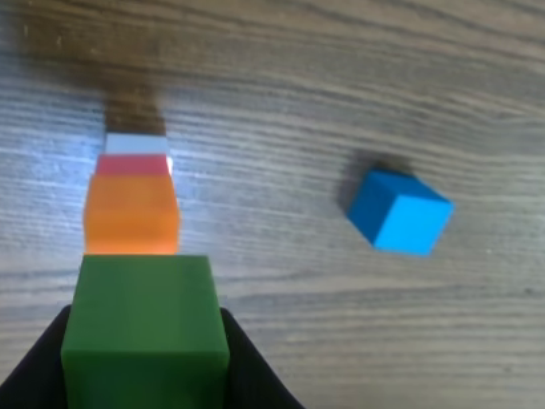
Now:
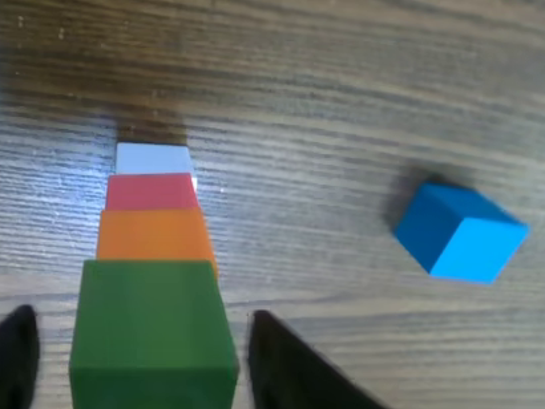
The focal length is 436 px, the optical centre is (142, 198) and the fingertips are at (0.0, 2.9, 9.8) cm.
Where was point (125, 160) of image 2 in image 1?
[113, 148]
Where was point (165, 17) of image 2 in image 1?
[145, 28]
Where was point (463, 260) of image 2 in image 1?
[408, 241]
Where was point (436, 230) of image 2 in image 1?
[383, 212]
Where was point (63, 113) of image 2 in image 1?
[59, 107]
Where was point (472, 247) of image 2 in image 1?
[414, 229]
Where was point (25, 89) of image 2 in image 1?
[28, 87]
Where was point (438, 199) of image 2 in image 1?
[383, 184]
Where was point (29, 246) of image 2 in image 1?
[29, 226]
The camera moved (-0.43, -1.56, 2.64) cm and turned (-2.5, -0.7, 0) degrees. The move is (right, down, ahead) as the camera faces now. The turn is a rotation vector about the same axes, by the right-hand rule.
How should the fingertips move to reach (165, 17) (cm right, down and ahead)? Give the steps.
Same point in image 1: (145, 28)
Lens distortion: small
Corrected for the turn = (145, 28) rotated by (2.5, 0.7, 0) degrees = (150, 6)
Shift in x = 150 - 165 = -15 px
Pixels from centre = 150 - 142 = 8 px
Depth = (focal length * move right - pixels from centre * move ahead) / shift = (436 * (-0.43) - 8 * 2.64) / (-15) = (-187.48 - 21.12) / (-15) = -208.6 / (-15) = 13.9 cm
Right of the camera = (x - centre x) * depth / focal length = (165 - 142) * 13.9 / 436 = 0.7 cm
Down from the camera = (y - centre y) * depth / focal length = (17 - 198) * 13.9 / 436 = -5.8 cm
Offset = (right, down, depth) - fingertips = (0.7, -5.8, 13.9) - (0.0, 2.9, 9.8) = (0.7, -8.7, 4.1) cm
Between the fingers? no
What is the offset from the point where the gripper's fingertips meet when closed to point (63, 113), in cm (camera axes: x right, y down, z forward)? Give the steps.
Same point in image 1: (59, 107)
Lens distortion: small
Corrected for the turn = (59, 107) rotated by (2.5, 0.7, 0) degrees = (64, 87)
Shift in y = 87 - 113 = -26 px
Pixels from centre = 87 - 198 = -111 px
Depth = (focal length * move down - pixels from centre * move ahead) / shift = (436 * (-1.56) - (-111) * 2.64) / (-26) = (-680.16 - (-293.04)) / (-26) = -387.12 / (-26) = 14.9 cm
Right of the camera = (x - centre x) * depth / focal length = (63 - 142) * 14.9 / 436 = -2.7 cm
Down from the camera = (y - centre y) * depth / focal length = (113 - 198) * 14.9 / 436 = -2.9 cm
Offset = (right, down, depth) - fingertips = (-2.7, -2.9, 14.9) - (0.0, 2.9, 9.8) = (-2.7, -5.8, 5.1) cm
Between the fingers? no
